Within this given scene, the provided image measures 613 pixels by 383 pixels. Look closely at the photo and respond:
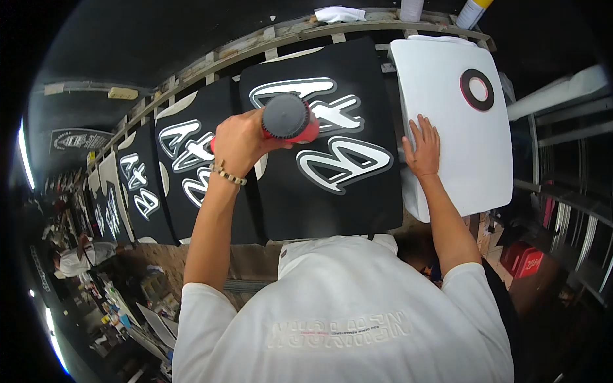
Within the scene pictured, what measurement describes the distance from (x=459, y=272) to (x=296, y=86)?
583 mm

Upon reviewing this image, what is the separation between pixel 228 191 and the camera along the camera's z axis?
0.301 meters

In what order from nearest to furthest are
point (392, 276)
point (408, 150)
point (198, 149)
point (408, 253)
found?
point (392, 276)
point (408, 150)
point (198, 149)
point (408, 253)

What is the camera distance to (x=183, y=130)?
2.017 ft

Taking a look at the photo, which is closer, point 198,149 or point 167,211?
point 198,149

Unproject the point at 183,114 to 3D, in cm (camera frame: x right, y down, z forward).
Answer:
(-45.9, -28.5, 60.6)

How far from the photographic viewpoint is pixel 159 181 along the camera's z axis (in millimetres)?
680

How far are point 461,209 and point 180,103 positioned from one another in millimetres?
1025

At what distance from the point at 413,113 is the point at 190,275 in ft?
2.107

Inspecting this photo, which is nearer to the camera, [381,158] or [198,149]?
[381,158]

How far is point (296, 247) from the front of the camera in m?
0.599

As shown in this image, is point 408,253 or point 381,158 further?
point 408,253

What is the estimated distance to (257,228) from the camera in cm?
62.7

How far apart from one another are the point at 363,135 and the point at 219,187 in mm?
385

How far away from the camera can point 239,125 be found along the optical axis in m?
0.282

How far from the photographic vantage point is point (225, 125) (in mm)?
293

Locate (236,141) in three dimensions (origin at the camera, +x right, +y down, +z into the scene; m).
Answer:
(-0.107, -0.076, 0.287)

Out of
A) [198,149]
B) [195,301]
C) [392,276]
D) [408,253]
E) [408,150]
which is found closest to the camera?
[195,301]

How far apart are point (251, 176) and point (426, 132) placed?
1.675ft

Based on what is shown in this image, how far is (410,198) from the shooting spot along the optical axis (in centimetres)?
56.3

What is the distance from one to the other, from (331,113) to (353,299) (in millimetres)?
447

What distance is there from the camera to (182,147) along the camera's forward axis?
2.058 ft

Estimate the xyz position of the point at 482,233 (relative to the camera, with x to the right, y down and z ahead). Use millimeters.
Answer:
(1448, 347, 1159)
